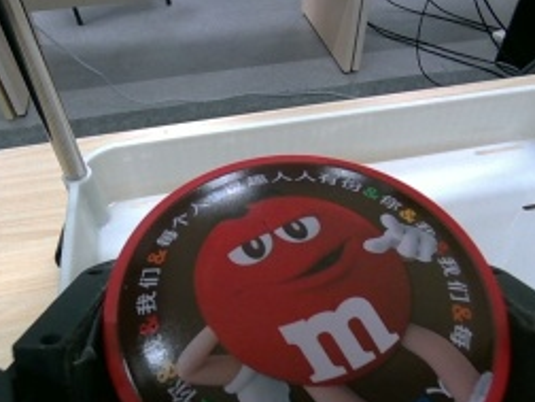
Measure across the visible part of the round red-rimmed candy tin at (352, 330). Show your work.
True size: about 6.5 cm
Edges: (105, 330), (506, 330)
Apparent size = 506 - 105 = 401 px
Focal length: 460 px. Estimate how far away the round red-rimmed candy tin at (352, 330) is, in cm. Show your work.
Depth = focal length * true size / apparent size = 460 * 6.5 / 401 = 7.5 cm
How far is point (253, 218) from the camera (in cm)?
8.7
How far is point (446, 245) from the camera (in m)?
0.084
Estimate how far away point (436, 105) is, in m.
0.287
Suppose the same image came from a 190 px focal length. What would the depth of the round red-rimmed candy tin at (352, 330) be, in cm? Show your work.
Depth = focal length * true size / apparent size = 190 * 6.5 / 401 = 3.1 cm
